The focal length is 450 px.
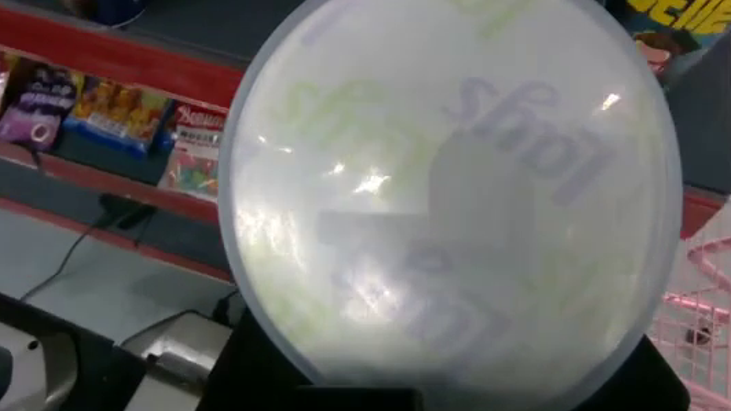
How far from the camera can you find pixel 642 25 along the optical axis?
21.2 centimetres

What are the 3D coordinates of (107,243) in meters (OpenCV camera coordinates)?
(-0.676, 0.101, 1.204)

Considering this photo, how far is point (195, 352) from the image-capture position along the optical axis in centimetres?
95.9

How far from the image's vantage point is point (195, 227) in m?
1.164

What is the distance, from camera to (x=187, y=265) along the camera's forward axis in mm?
1151

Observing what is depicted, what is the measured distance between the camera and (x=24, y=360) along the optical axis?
37.0cm

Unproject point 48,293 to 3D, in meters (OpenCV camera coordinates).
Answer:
(-0.815, 0.226, 1.187)

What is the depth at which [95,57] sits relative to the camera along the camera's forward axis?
1.221ft

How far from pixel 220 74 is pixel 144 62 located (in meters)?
0.069

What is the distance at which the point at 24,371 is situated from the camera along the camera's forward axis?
366 millimetres

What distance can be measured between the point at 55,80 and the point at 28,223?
2.078 ft

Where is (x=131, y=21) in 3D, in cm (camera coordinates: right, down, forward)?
(-18.8, -14.8, 36.1)

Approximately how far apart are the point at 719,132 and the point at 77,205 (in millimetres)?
1367

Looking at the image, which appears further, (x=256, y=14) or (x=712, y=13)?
(x=256, y=14)

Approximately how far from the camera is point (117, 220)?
118.1 cm

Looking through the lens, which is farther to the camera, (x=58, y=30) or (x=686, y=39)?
(x=58, y=30)

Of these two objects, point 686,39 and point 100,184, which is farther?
point 100,184

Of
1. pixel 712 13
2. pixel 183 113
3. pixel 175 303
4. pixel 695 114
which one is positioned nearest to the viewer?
pixel 712 13

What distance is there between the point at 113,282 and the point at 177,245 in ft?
0.664

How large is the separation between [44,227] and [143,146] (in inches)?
28.36

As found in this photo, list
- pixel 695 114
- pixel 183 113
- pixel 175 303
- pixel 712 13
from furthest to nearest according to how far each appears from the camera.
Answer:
pixel 175 303 → pixel 183 113 → pixel 695 114 → pixel 712 13

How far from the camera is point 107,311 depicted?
1163 mm

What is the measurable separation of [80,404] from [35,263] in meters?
1.087
